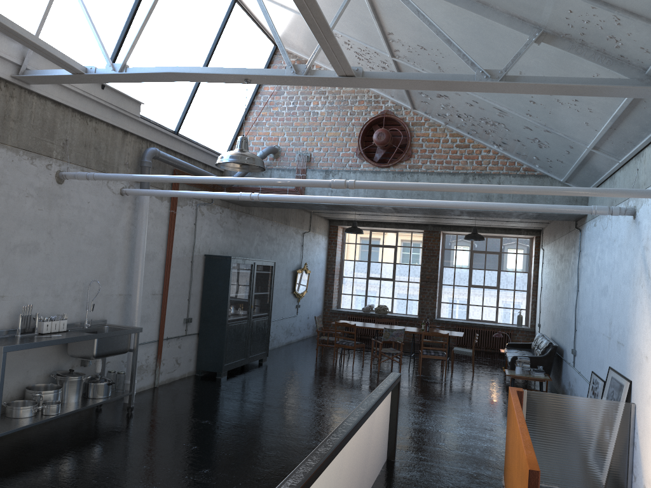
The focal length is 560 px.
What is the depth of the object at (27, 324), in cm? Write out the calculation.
Edge pixels: (21, 314), (21, 334)
True size ≈ 24.3 cm
Size in pixels = 334 - 314 = 20 px
Distance from the camera = focal length × true size / size in pixels = 560 × 24.3 / 20 = 680.4 cm
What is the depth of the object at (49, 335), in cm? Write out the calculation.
Edge pixels: (35, 336), (62, 335)
True size ≈ 31.3 cm
Size in pixels = √((62 - 35)² + (336 - 335)²) = 27 px
Distance from the camera = focal length × true size / size in pixels = 560 × 31.3 / 27 = 649.2 cm
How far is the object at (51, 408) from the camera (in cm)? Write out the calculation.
Edge pixels: (42, 408), (60, 408)
True size ≈ 21.5 cm
Size in pixels = 60 - 42 = 18 px
Distance from the camera = focal length × true size / size in pixels = 560 × 21.5 / 18 = 668.9 cm
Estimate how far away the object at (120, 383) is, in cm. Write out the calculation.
Edge pixels: (121, 371), (119, 391)
True size ≈ 28.7 cm
Size in pixels = √((121 - 119)² + (391 - 371)²) = 20 px
Distance from the camera = focal length × true size / size in pixels = 560 × 28.7 / 20 = 803.6 cm
